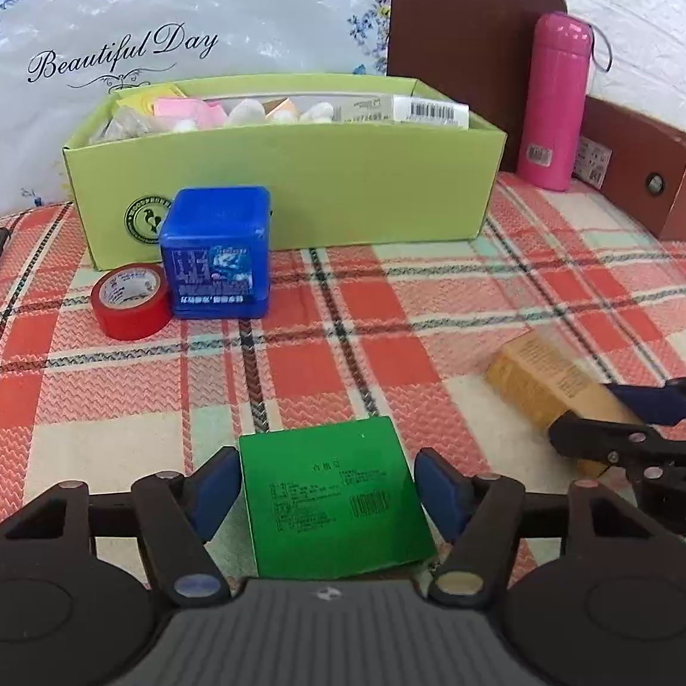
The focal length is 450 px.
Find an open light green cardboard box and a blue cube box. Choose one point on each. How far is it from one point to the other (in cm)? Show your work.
Open light green cardboard box: pixel (286, 194), depth ≈ 25.8 cm
Blue cube box: pixel (218, 254), depth ≈ 20.9 cm
Gap across the image ≈ 5.5 cm
Depth gap = 25.8 - 20.9 = 4.9 cm
Total distance = sqrt(gap across the image^2 + depth gap^2) = sqrt(5.5^2 + 4.9^2) = 7.4 cm
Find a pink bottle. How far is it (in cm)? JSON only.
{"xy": [558, 101], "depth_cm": 35.9}
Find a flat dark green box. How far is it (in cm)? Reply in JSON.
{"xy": [334, 505], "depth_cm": 13.7}
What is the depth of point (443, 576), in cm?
6.2
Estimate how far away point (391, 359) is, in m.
0.229
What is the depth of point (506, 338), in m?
0.250
